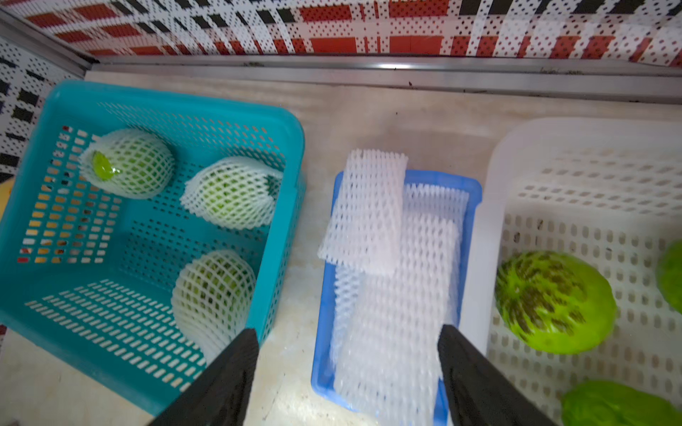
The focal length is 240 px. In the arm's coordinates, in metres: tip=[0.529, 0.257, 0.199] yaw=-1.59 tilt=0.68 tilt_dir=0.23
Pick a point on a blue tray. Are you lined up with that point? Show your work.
Blue tray: at (415, 176)
Going straight down, the gripper lands at: (367, 305)
Gap right in the picture ≈ 0.042 m
Gap up in the picture ≈ 0.103 m
Picture right, in the arm's axes = (cos(yaw), sin(yaw)) = (cos(-1.59), sin(-1.59)) = (-0.019, -1.000)
Picture up, in the arm's axes = (-sin(yaw), cos(yaw)) = (1.000, -0.019)
Move = gap right * picture right + gap up * picture up = 0.042 * (-0.019, -1.000) + 0.103 * (1.000, -0.019) = (0.102, -0.044) m
Goal = tip + move = (0.529, 0.257) + (0.102, -0.044) = (0.631, 0.213) m
Distance to move = sqrt(0.102^2 + (-0.044)^2) = 0.111 m
Lined up (within 0.02 m)? 0.111 >= 0.02, so no
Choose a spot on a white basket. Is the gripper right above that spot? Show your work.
White basket: at (583, 192)
Going straight down, the gripper lands at: (367, 305)
Gap right in the picture ≈ 0.187 m
Gap up in the picture ≈ 0.088 m
Picture right, in the arm's axes = (cos(yaw), sin(yaw)) = (cos(-1.59), sin(-1.59)) = (-0.019, -1.000)
Picture up, in the arm's axes = (-sin(yaw), cos(yaw)) = (1.000, -0.019)
Move = gap right * picture right + gap up * picture up = 0.187 * (-0.019, -1.000) + 0.088 * (1.000, -0.019) = (0.084, -0.189) m
Goal = tip + move = (0.529, 0.257) + (0.084, -0.189) = (0.613, 0.068) m
Distance to move = sqrt(0.084^2 + (-0.189)^2) = 0.207 m
Lined up (within 0.02 m)? 0.207 >= 0.02, so no
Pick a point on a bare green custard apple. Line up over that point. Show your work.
Bare green custard apple: at (555, 299)
Going straight down, the gripper lands at: (367, 305)
Gap right in the picture ≈ 0.133 m
Gap up in the picture ≈ 0.007 m
Picture right, in the arm's axes = (cos(yaw), sin(yaw)) = (cos(-1.59), sin(-1.59)) = (-0.019, -1.000)
Picture up, in the arm's axes = (-sin(yaw), cos(yaw)) = (1.000, -0.019)
Move = gap right * picture right + gap up * picture up = 0.133 * (-0.019, -1.000) + 0.007 * (1.000, -0.019) = (0.004, -0.133) m
Goal = tip + move = (0.529, 0.257) + (0.004, -0.133) = (0.533, 0.124) m
Distance to move = sqrt(0.004^2 + (-0.133)^2) = 0.133 m
Lined up before moving (within 0.02 m)? 0.133 >= 0.02, so no
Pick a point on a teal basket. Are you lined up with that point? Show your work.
Teal basket: at (96, 252)
Going straight down, the gripper lands at: (367, 305)
Gap right in the picture ≈ -0.404 m
Gap up in the picture ≈ 0.037 m
Picture right, in the arm's axes = (cos(yaw), sin(yaw)) = (cos(-1.59), sin(-1.59)) = (-0.019, -1.000)
Picture up, in the arm's axes = (-sin(yaw), cos(yaw)) = (1.000, -0.019)
Move = gap right * picture right + gap up * picture up = -0.404 * (-0.019, -1.000) + 0.037 * (1.000, -0.019) = (0.045, 0.403) m
Goal = tip + move = (0.529, 0.257) + (0.045, 0.403) = (0.574, 0.660) m
Distance to move = sqrt(0.045^2 + 0.403^2) = 0.406 m
Lined up (within 0.02 m)? 0.406 >= 0.02, so no
